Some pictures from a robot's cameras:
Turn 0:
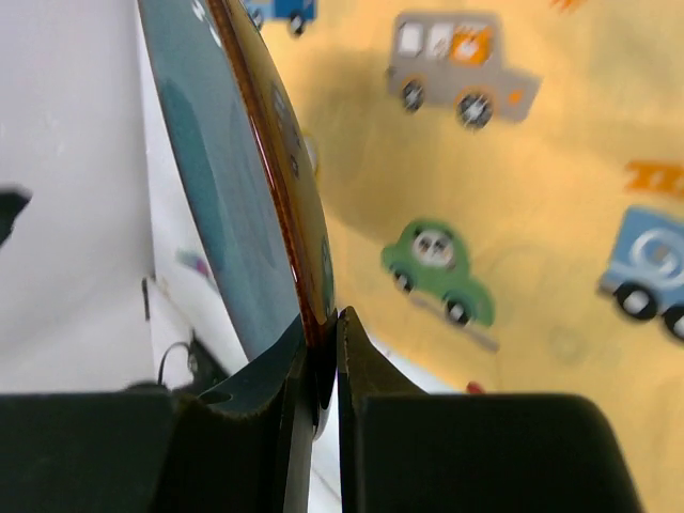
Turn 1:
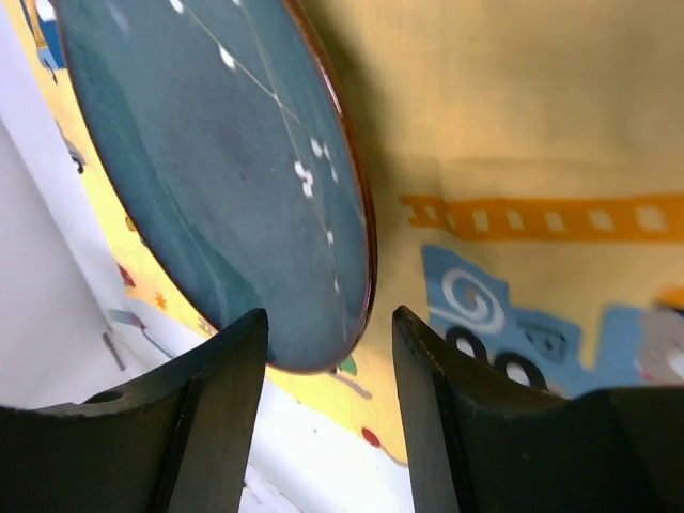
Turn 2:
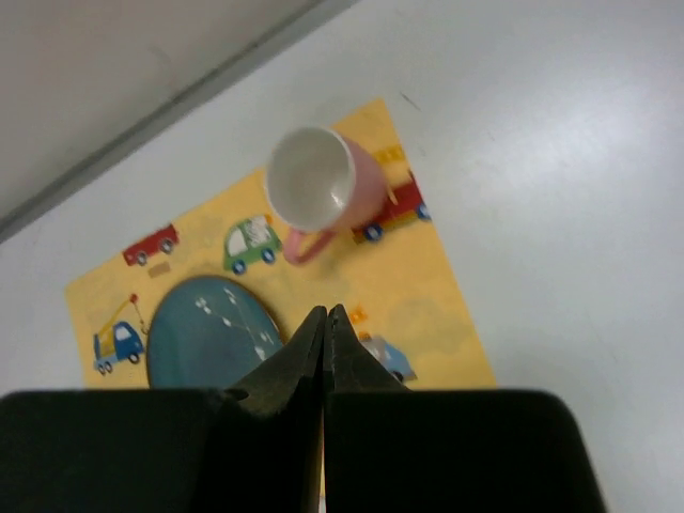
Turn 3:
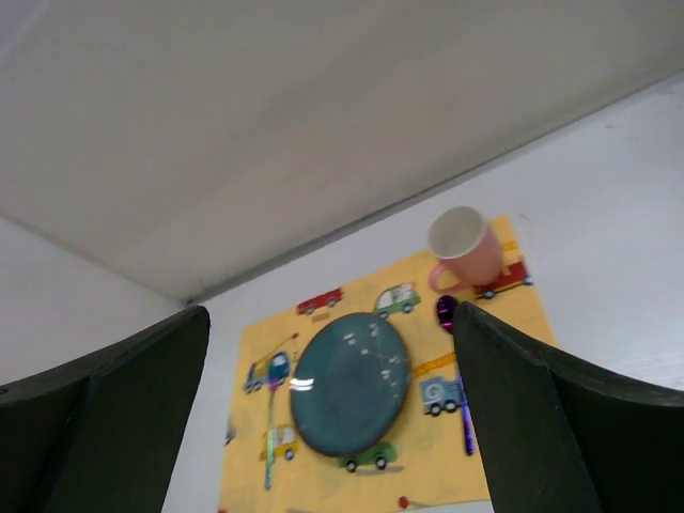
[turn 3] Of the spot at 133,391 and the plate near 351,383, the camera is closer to the spot at 133,391.
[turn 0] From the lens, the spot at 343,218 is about 0.337 m away.
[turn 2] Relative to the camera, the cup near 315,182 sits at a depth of 0.357 m.
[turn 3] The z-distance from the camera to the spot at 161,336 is 0.114 m.
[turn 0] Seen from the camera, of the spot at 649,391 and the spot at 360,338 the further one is the spot at 649,391.
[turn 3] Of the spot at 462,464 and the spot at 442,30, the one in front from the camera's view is the spot at 462,464.
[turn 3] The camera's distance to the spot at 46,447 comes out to 0.070 m.
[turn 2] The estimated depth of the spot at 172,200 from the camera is 0.531 m.
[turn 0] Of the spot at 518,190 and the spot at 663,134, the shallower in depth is the spot at 663,134.
